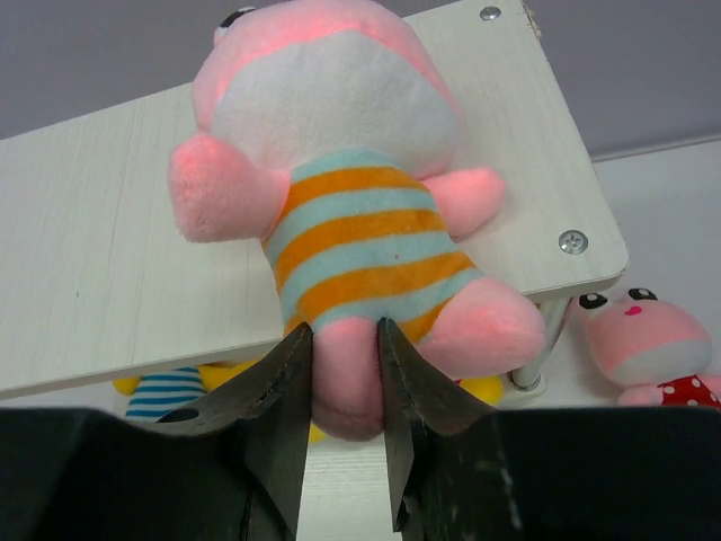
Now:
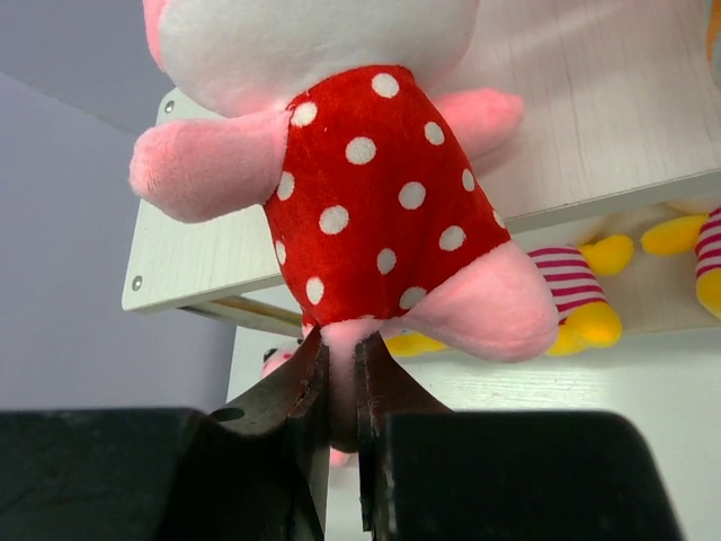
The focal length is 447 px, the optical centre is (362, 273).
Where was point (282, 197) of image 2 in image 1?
moved
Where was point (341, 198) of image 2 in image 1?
moved
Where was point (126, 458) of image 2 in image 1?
on the gripper
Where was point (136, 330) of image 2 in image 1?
out of view
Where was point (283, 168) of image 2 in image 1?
moved
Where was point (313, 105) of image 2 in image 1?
moved
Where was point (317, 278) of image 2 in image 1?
moved
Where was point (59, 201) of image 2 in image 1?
out of view
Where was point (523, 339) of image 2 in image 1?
moved
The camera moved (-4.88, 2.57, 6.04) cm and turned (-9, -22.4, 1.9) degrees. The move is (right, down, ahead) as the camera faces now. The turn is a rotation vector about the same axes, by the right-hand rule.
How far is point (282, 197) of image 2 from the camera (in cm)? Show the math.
Match in image 1: it moved, so can't triangulate
Depth ≈ 12.6 cm
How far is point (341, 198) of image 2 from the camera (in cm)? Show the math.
Match in image 1: it moved, so can't triangulate
Depth ≈ 11.9 cm
